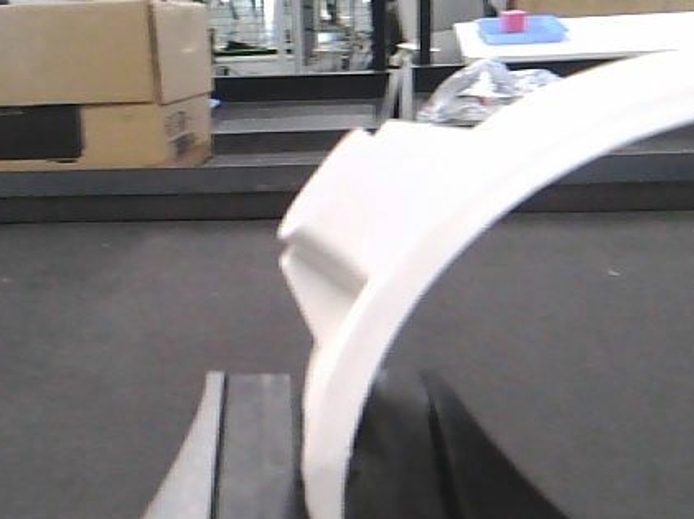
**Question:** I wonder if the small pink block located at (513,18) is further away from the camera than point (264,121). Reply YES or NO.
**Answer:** YES.

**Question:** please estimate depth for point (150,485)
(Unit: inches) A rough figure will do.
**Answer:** 24

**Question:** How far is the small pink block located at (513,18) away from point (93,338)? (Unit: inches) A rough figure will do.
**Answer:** 65

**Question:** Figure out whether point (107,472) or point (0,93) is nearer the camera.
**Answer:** point (107,472)

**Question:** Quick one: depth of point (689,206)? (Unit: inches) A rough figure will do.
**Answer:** 40

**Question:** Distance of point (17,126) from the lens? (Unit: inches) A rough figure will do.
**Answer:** 41

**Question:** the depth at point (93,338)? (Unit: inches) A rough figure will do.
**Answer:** 32

